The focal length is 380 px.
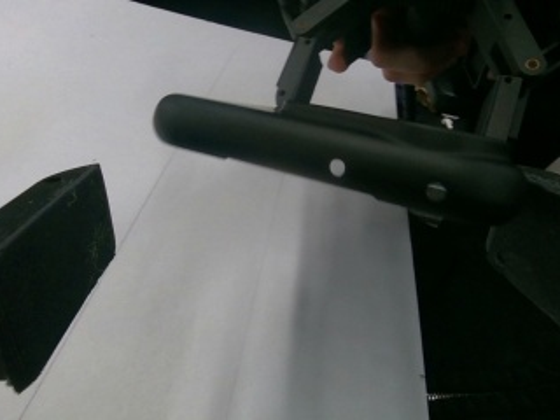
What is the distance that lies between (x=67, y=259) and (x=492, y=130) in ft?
0.478

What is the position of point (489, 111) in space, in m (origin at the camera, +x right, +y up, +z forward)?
(0.081, 0.038, 0.147)

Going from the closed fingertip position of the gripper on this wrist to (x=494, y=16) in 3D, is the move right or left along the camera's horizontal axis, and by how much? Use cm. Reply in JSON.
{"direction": "right", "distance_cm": 8.4}

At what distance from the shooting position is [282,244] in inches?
10.72

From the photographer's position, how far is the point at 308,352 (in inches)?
8.72

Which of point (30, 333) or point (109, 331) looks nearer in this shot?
point (30, 333)

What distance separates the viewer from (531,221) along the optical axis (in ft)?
0.256

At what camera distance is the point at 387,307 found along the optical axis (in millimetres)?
254

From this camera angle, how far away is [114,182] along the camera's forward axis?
0.279 m

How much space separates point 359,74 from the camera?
0.471 meters

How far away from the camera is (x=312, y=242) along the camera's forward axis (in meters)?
0.279

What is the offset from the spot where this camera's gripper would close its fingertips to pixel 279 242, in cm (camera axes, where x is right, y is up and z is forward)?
(-0.4, -2.8, 16.5)

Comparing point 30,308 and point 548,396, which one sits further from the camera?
point 548,396

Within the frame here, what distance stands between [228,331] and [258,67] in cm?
32.1

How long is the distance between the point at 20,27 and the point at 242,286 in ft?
1.253

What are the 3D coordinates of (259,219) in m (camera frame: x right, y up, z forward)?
(-0.015, -0.007, 0.284)

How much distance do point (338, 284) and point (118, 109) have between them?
24.6 cm

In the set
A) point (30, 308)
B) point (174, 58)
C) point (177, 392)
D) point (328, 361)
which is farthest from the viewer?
point (174, 58)

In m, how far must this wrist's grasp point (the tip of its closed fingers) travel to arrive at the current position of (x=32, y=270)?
0.065

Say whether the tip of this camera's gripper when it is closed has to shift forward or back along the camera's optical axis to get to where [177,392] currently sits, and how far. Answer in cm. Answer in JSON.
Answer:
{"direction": "forward", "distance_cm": 8.6}

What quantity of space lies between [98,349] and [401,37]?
24.0cm

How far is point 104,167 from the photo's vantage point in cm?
28.8

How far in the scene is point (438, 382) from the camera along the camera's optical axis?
0.752ft

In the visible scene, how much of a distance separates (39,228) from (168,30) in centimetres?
45.9

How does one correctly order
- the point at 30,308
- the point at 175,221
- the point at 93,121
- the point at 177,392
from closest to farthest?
1. the point at 30,308
2. the point at 177,392
3. the point at 175,221
4. the point at 93,121

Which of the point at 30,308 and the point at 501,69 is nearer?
the point at 30,308

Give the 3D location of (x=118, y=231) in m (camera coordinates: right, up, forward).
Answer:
(-0.108, -0.015, 0.251)
